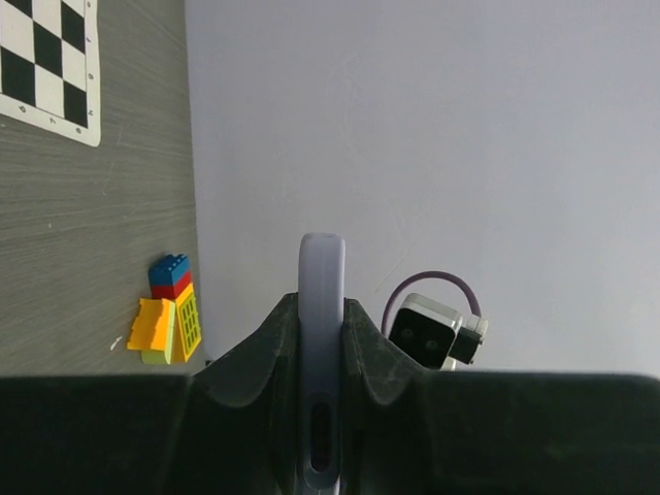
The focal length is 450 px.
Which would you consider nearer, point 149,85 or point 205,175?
point 149,85

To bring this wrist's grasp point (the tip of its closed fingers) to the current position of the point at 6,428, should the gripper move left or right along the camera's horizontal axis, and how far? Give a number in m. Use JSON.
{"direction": "left", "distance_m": 0.019}

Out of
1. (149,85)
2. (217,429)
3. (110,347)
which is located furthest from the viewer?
(149,85)

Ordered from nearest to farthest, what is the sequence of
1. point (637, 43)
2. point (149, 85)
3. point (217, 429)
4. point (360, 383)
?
point (217, 429) → point (360, 383) → point (149, 85) → point (637, 43)

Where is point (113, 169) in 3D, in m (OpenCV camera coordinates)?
(-0.245, -0.088, 0.501)

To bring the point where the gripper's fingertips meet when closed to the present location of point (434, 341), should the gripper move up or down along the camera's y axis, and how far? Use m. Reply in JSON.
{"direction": "down", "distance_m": 0.045}

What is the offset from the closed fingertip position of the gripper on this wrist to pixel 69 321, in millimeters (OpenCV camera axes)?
(-244, 51, 269)

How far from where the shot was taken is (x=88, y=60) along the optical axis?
452 mm

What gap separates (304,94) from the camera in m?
0.761

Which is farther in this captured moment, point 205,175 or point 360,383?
point 205,175

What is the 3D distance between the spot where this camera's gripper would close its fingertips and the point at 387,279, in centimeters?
65.9

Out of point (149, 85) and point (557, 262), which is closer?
point (149, 85)

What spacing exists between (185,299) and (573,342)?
0.677 metres

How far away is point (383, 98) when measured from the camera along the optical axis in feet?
2.486

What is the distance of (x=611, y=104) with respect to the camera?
2.452ft

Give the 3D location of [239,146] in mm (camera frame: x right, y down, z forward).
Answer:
(-157, -175, 775)

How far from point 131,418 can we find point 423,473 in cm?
2.3

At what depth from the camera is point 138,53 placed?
1.852 feet

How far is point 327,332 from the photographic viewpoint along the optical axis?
0.113 m

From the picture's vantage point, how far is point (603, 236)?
777 millimetres

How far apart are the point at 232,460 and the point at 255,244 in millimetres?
753

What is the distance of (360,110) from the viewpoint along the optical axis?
76.2cm

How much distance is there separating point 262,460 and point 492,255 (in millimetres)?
785

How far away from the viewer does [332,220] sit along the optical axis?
78.7 centimetres

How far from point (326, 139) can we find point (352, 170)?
69 millimetres

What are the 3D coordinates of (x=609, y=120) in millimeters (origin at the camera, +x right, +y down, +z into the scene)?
(473, -215, 751)

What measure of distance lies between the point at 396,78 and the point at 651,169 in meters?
0.463
